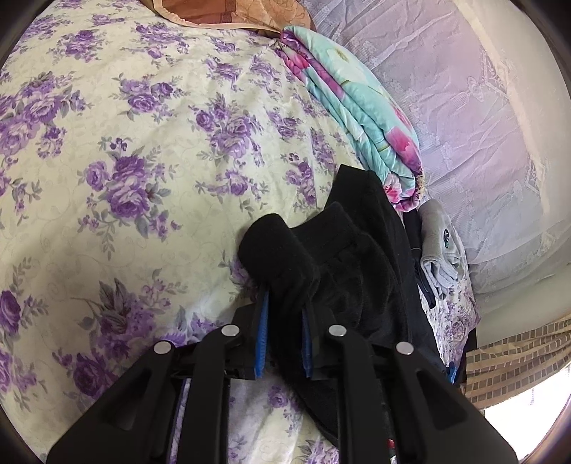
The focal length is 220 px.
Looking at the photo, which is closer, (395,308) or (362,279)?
(362,279)

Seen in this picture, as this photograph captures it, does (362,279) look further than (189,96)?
Yes

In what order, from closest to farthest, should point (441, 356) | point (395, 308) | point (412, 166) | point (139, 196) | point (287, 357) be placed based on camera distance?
point (139, 196) → point (287, 357) → point (395, 308) → point (412, 166) → point (441, 356)

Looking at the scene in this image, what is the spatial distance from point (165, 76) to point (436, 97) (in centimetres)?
79.0

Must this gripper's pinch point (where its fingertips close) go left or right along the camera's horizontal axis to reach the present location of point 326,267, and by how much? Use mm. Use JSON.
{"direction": "right", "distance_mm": 34}

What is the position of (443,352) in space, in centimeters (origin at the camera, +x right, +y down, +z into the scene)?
(63.1, 46.1, 59.1)

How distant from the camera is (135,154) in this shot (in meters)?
0.10

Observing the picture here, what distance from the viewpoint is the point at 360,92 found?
328mm

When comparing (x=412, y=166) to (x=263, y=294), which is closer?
(x=263, y=294)

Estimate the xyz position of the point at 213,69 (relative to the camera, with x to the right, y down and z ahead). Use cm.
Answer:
(-7.0, -16.7, 16.7)

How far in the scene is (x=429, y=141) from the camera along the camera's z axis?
602 millimetres

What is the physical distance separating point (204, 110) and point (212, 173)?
0.06m

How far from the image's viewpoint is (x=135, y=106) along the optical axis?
101 mm

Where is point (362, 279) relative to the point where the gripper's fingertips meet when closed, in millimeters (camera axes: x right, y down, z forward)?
(68, 3, 44)

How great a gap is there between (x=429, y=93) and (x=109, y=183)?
0.84 meters

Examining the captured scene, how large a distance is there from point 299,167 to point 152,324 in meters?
0.18

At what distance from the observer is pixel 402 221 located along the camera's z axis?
52.7 centimetres

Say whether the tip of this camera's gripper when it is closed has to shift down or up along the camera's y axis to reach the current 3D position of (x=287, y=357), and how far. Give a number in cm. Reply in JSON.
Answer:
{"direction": "down", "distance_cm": 3.6}

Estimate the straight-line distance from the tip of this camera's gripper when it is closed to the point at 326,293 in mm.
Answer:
39

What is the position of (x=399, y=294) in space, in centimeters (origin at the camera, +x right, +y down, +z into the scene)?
(12.0, 6.1, 19.7)

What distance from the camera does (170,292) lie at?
0.09 m

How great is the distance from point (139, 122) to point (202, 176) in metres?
0.06

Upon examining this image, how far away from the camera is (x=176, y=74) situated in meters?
0.13

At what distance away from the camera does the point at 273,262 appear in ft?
0.39

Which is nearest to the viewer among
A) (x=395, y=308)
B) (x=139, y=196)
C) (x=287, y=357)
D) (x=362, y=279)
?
(x=139, y=196)

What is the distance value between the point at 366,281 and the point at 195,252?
0.479 ft

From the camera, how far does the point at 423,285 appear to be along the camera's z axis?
0.47 meters
